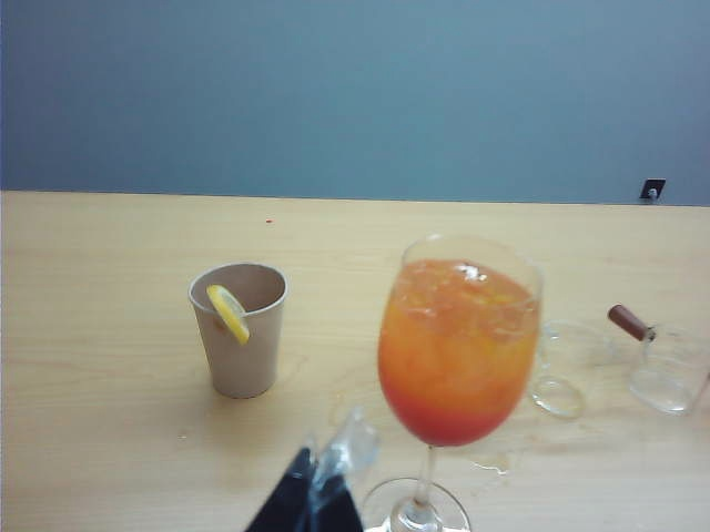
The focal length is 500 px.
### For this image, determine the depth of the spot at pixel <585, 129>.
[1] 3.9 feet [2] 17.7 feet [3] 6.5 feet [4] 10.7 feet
3

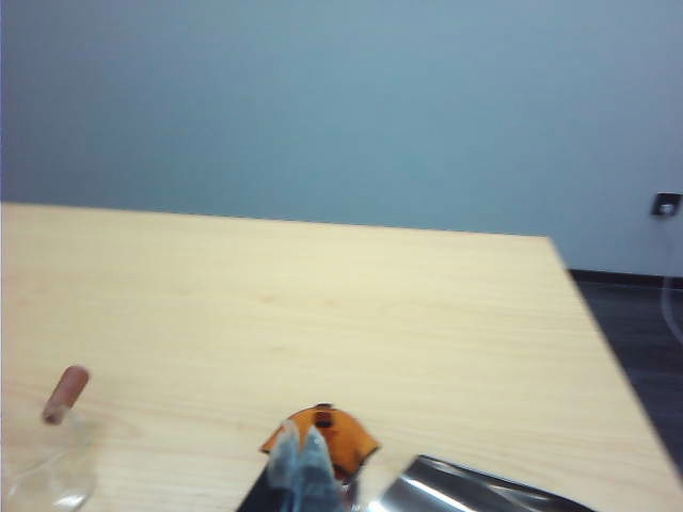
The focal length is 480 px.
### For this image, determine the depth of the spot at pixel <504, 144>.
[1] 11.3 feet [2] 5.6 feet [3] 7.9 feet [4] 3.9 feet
2

